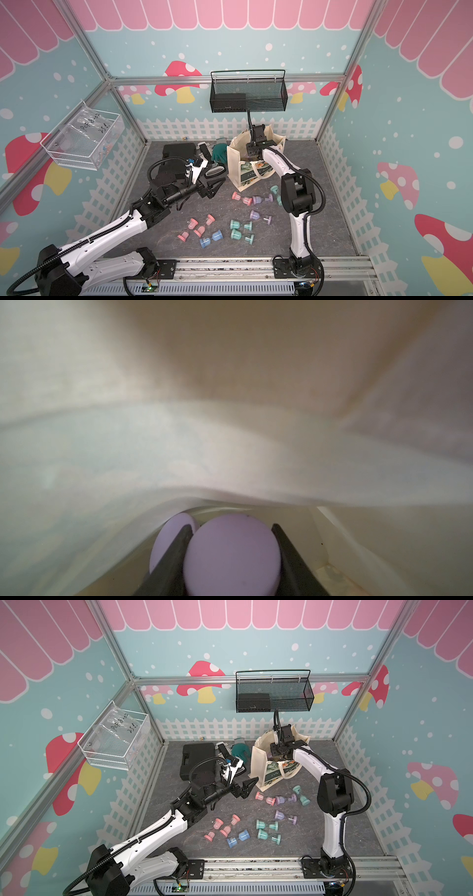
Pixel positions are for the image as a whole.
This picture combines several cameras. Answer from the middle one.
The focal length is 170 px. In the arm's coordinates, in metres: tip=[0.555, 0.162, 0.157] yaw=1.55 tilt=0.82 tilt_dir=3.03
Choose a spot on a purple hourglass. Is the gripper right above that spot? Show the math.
Purple hourglass: pixel (231, 556)
Spot straight below the gripper: (233, 538)
Error right in the picture ≈ -0.004 m
Error up in the picture ≈ -0.002 m
Picture right, in the arm's axes = (cos(yaw), sin(yaw)) = (cos(1.55), sin(1.55)) = (0.021, 1.000)
Picture up, in the arm's axes = (-sin(yaw), cos(yaw)) = (-1.000, 0.021)
Move = error right · picture right + error up · picture up = -0.004 · (0.021, 1.000) + (-0.002) · (-1.000, 0.021) = (0.002, -0.004) m
Target = tip + move = (0.555, 0.162) + (0.002, -0.004) = (0.557, 0.158) m
Length of the move = √(0.002² + (-0.004)²) = 0.004 m
Lined up (within 0.02 m)? 0.004 < 0.02, so yes
